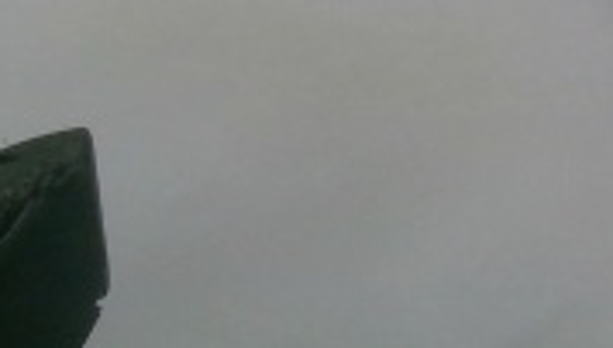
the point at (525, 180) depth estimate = 197 millimetres
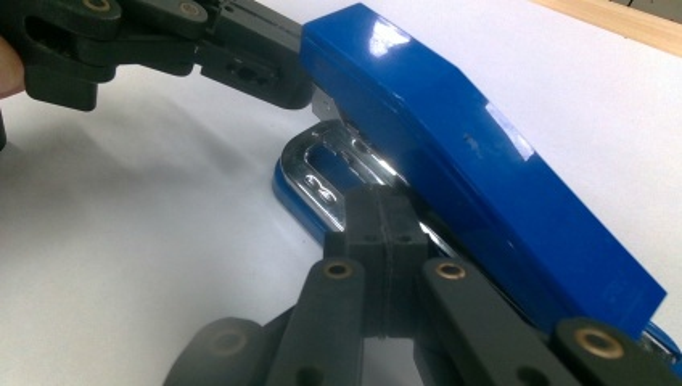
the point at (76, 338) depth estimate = 104 millimetres
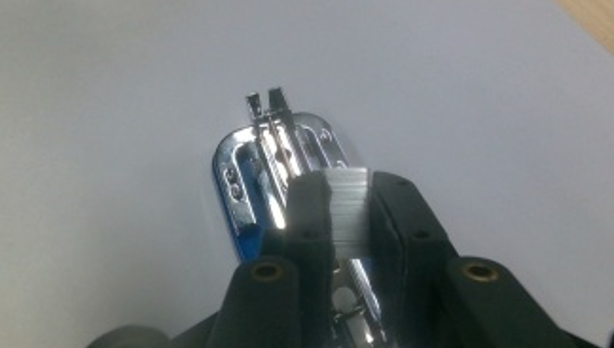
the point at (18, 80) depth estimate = 220 millimetres
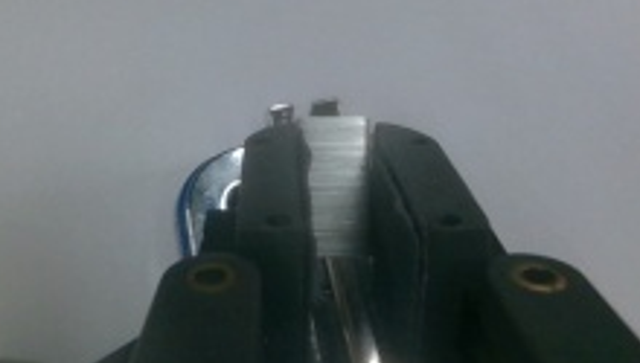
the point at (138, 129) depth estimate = 163 millimetres
